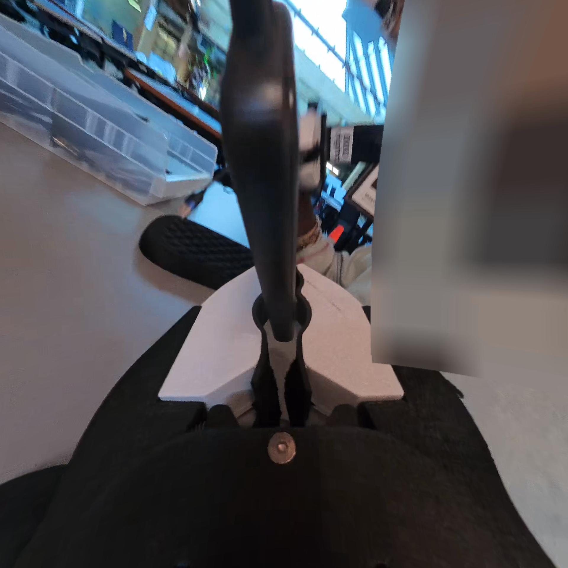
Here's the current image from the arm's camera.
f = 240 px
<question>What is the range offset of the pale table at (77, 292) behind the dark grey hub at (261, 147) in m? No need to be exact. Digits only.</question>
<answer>0.14</answer>
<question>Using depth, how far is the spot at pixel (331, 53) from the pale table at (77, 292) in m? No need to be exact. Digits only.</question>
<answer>6.54</answer>
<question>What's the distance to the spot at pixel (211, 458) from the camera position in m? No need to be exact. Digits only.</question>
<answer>0.05</answer>
